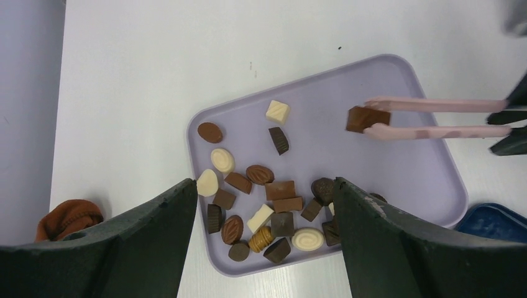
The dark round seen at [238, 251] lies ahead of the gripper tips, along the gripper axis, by 0.029 metres.
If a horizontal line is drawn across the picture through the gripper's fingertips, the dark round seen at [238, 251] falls below it.
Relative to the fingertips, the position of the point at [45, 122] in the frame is higher.
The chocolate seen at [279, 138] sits 0.340 metres from the camera.
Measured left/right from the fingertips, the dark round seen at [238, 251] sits 0.032 metres left.
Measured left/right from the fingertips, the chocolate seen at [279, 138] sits 0.018 metres right.
